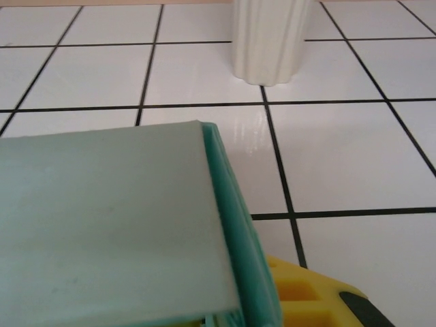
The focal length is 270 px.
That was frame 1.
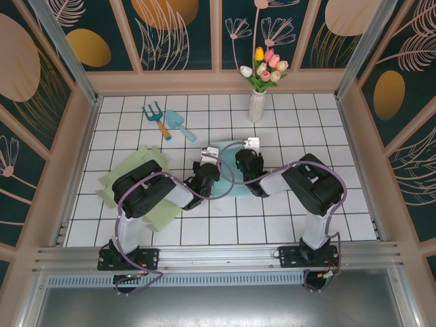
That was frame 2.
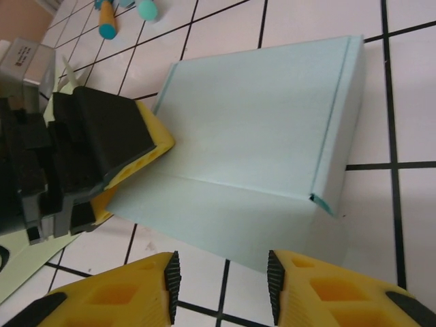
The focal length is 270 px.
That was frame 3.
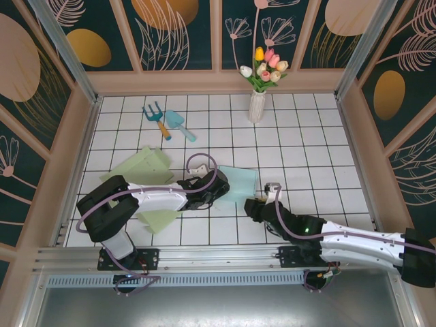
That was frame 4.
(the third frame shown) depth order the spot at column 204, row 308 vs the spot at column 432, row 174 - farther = spot at column 204, row 308
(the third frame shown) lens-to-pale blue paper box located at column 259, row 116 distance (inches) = 7
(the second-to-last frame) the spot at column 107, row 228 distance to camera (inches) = 10
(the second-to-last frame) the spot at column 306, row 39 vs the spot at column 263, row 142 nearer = spot at column 263, row 142
